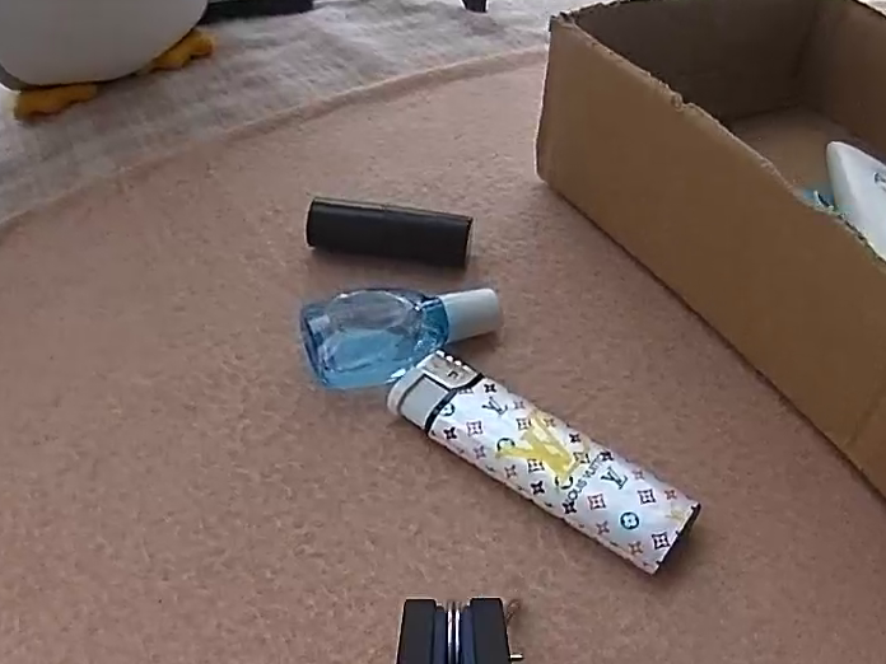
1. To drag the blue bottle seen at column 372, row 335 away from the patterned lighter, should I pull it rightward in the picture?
No
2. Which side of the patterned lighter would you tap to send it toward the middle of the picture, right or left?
Right
